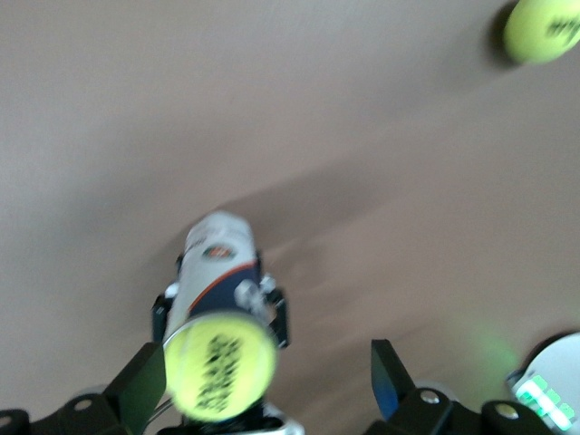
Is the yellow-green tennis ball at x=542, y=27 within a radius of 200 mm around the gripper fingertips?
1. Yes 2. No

2

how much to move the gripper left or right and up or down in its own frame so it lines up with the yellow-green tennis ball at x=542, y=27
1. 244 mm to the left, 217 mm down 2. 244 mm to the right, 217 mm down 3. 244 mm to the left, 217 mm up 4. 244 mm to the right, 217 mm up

4

